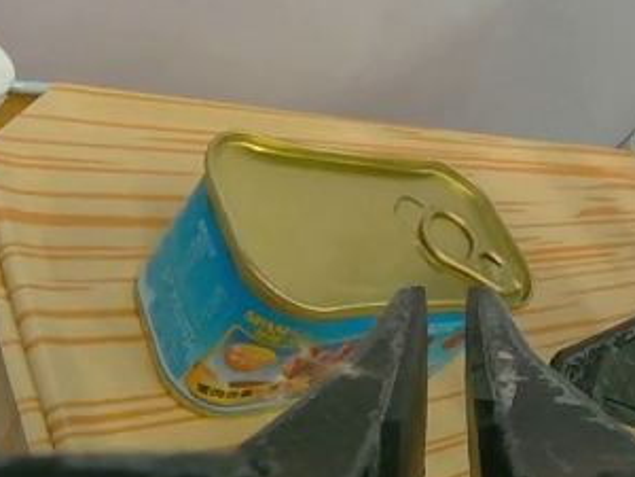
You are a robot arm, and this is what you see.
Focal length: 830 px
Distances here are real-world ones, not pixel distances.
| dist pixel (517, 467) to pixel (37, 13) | 16in |
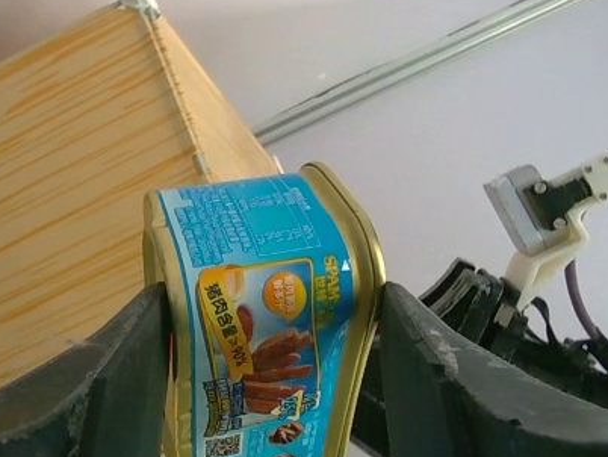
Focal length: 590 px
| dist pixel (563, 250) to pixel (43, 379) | 10in |
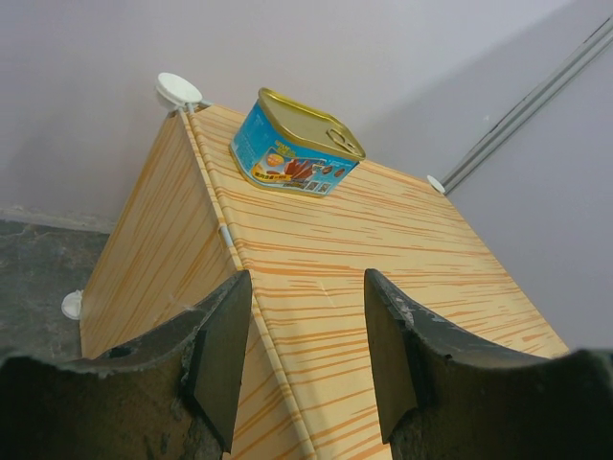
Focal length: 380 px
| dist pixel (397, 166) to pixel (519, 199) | 11in |
